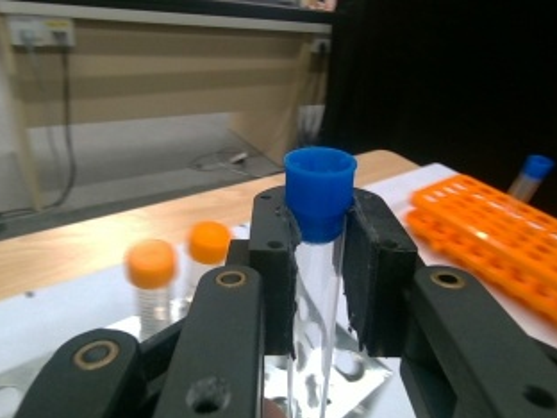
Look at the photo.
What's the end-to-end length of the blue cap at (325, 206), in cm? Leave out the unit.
2.6
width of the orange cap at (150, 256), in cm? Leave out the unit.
2.0
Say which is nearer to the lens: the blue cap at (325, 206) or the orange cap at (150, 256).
blue cap
